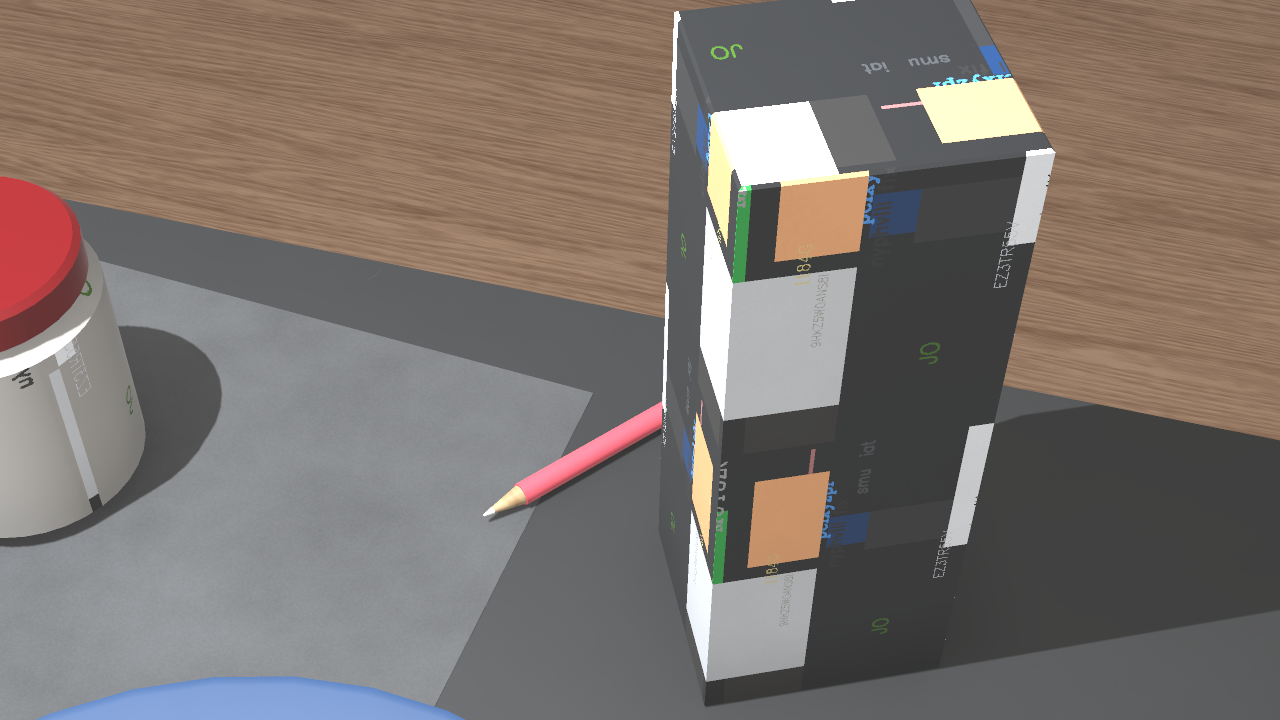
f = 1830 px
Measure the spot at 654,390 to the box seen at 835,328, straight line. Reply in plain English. ~20.1 cm
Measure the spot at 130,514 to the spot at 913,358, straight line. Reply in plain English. ~27.6 cm
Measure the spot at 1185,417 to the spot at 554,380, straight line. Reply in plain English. ~108.5 cm
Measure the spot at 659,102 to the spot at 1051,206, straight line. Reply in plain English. ~41.2 cm
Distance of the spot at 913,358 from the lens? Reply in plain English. Depth: 44.7 cm.
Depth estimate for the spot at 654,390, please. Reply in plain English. The depth is 63.0 cm.
